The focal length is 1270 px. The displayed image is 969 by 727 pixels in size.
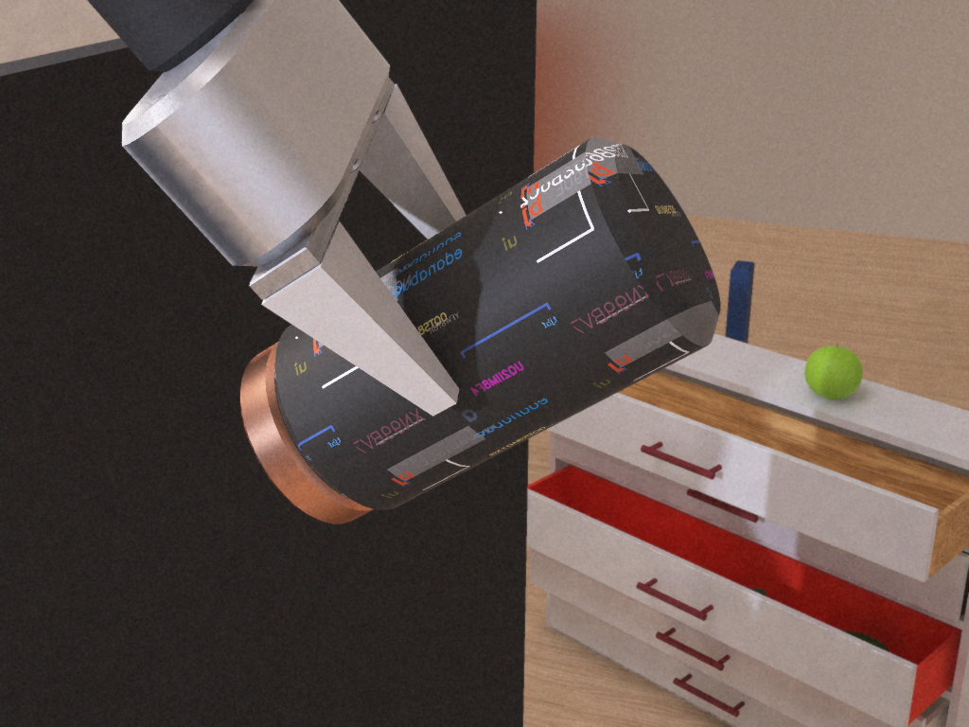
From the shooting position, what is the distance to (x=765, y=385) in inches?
75.41

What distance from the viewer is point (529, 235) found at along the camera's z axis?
1.173ft

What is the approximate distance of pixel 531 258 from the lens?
356 mm

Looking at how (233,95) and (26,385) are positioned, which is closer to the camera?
(233,95)

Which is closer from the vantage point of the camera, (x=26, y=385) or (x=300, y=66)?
(x=300, y=66)

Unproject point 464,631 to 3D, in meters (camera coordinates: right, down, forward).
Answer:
(-0.017, 0.229, 1.083)

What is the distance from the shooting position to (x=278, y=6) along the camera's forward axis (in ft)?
1.147

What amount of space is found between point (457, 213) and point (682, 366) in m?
1.596

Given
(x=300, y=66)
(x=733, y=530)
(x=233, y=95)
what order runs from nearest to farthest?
(x=233, y=95) < (x=300, y=66) < (x=733, y=530)

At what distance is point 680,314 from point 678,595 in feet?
5.422

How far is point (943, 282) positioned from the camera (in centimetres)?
429.6

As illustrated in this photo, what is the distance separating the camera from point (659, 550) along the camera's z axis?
195.8 centimetres

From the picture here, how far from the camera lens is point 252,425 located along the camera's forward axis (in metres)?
0.402

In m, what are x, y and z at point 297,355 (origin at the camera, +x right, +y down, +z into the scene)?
(-0.058, -0.003, 0.396)

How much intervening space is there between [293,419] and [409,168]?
9.0cm

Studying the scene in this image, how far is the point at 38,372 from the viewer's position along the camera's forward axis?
20.31 inches

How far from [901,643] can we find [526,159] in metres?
1.145
